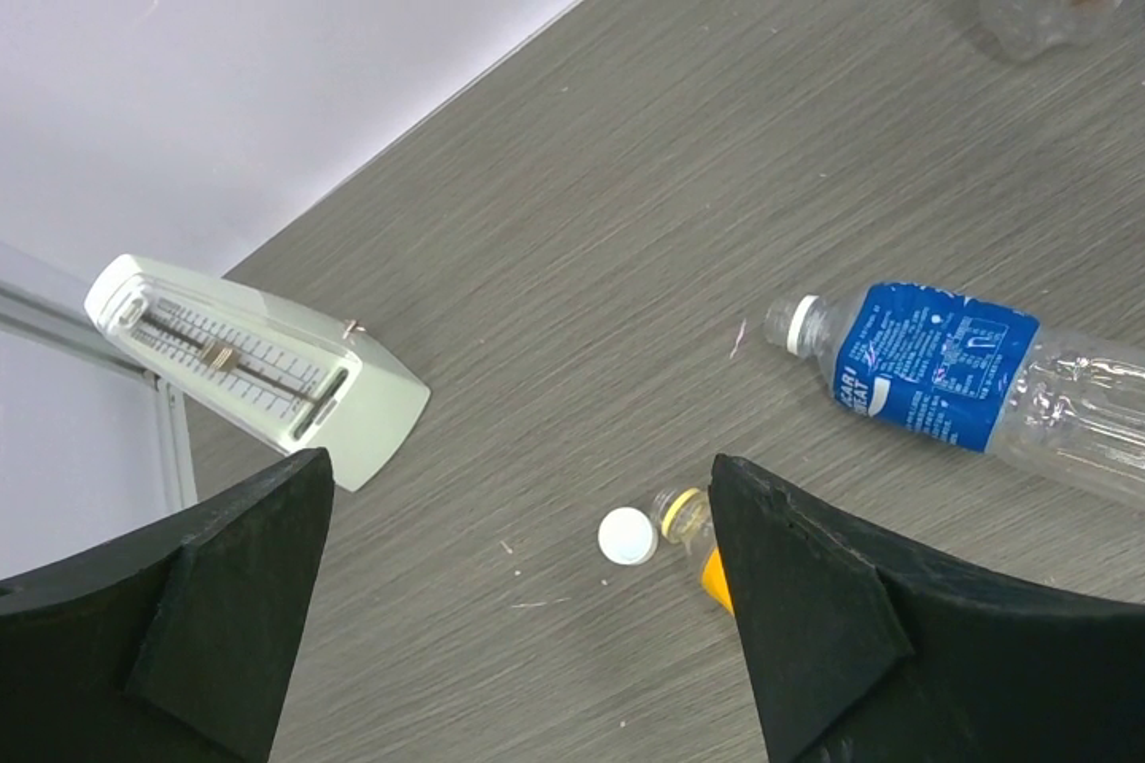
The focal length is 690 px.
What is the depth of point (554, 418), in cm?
43.8
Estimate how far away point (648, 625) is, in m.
0.370
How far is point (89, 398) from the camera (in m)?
0.627
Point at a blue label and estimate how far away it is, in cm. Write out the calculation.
Position in the image: (935, 342)
Edge pixels: (909, 428), (953, 295)
Size in the image = √((953 − 909)² + (428 − 295)²) = 140 px
Physical size ≈ 6.2 cm
Distance = focal length × physical size / size in the image = 690 × 6.2 / 140 = 30.6 cm
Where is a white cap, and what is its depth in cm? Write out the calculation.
Position in the image: (627, 536)
Edge pixels: (627, 507), (627, 565)
Size in the image = 565 − 507 = 58 px
Physical size ≈ 3.1 cm
Distance = focal length × physical size / size in the image = 690 × 3.1 / 58 = 36.9 cm
